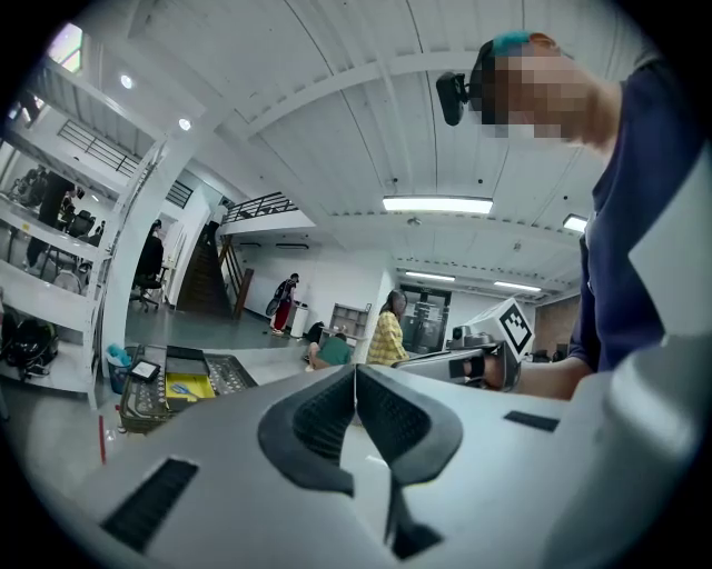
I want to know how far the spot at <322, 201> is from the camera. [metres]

2.598 metres

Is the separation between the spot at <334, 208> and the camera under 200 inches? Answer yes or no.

yes

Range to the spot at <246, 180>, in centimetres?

544.9 centimetres

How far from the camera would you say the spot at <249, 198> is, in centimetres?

594.4 centimetres

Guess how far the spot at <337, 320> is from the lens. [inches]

143.9 inches

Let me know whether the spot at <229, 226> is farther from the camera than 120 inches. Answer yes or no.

yes

